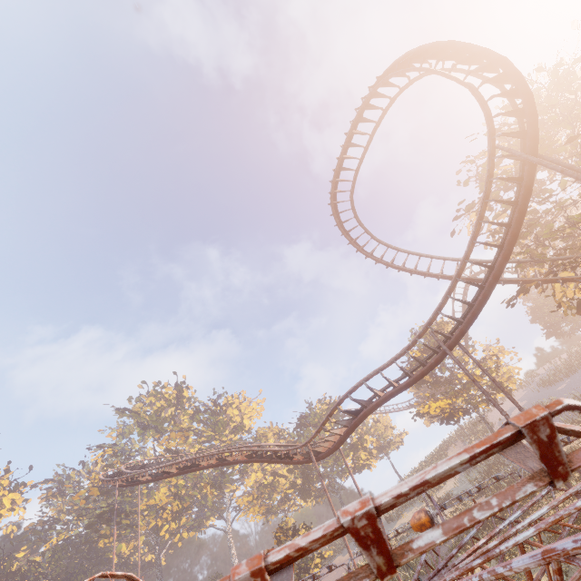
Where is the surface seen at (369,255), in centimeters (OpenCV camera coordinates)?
(593, -264, 2195)

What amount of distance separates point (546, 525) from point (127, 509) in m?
57.7

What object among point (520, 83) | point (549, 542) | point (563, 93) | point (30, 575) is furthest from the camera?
point (30, 575)

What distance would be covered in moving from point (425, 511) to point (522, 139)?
1437 cm

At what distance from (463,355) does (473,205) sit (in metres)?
21.0

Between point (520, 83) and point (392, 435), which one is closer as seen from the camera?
point (520, 83)

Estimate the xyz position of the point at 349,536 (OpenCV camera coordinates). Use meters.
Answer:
(9.99, 42.05, 49.56)

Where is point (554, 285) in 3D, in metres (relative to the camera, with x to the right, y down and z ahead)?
(17.67, -0.33, 19.47)

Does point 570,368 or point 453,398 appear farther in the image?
point 570,368

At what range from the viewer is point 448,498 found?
112 ft

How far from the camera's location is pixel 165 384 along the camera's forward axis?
2426 inches

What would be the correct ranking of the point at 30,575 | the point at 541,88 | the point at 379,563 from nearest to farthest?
the point at 379,563 → the point at 541,88 → the point at 30,575

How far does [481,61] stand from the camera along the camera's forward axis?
12594 mm

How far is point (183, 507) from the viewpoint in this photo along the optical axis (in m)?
48.2

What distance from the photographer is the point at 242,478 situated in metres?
51.2

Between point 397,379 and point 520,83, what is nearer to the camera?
point 520,83

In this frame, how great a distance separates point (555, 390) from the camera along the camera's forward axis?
141 feet

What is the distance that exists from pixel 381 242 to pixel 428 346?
11606mm

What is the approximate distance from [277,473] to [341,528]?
5851 cm

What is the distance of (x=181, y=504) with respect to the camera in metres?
46.8

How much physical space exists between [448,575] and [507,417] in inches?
349

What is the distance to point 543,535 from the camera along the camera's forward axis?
51.6 feet

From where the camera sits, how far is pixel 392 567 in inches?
28.1
